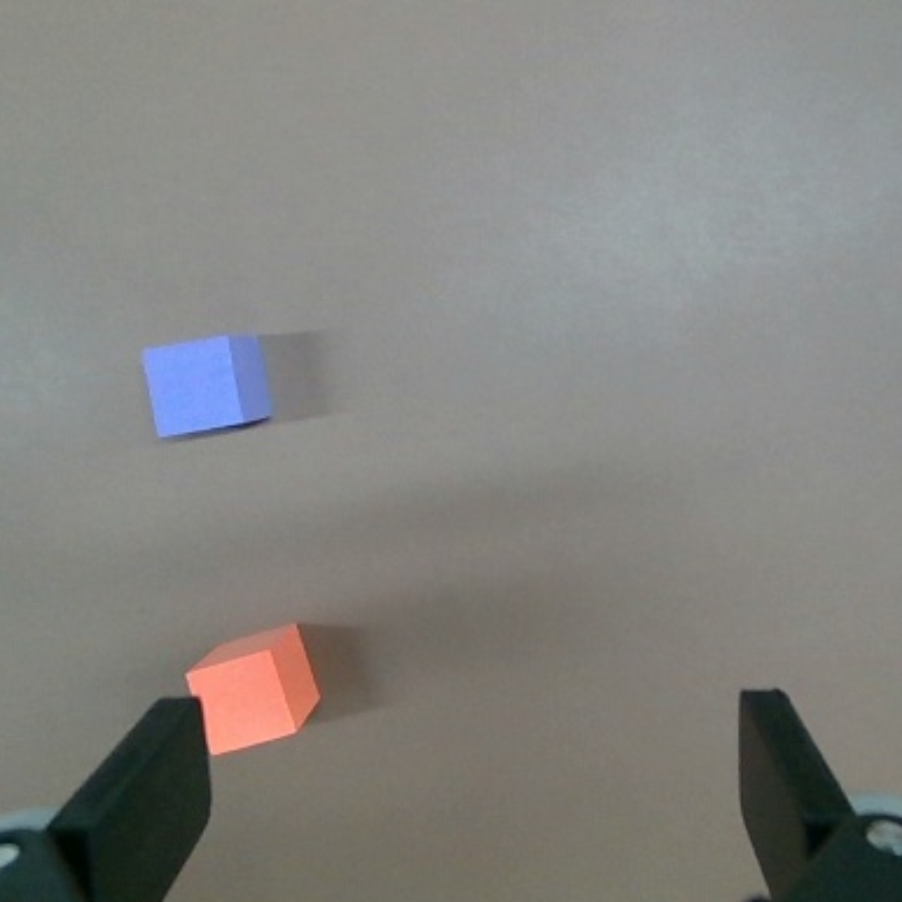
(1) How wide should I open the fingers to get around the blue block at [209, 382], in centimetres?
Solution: 7.5 cm
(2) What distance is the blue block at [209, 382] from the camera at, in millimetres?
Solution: 598 mm
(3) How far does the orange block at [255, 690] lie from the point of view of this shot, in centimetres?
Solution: 60.7 cm
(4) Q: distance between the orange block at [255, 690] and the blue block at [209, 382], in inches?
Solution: 8.3 in
